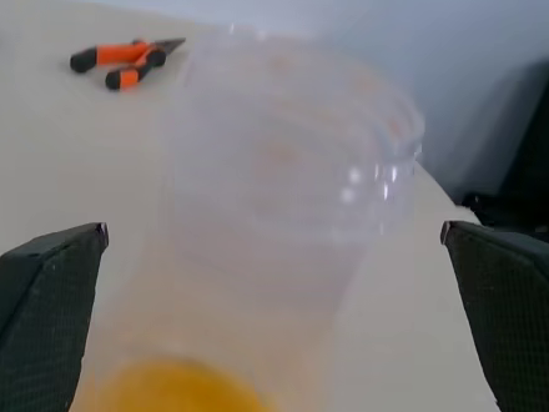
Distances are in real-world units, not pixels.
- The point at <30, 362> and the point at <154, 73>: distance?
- 50.3cm
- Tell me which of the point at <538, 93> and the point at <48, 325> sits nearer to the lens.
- the point at <48, 325>
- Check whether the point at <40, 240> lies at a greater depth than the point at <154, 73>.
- no
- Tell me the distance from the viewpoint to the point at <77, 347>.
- 8.2cm
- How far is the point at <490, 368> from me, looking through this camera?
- 8.6cm
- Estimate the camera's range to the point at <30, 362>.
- 6.4cm
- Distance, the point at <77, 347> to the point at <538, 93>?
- 109.3cm
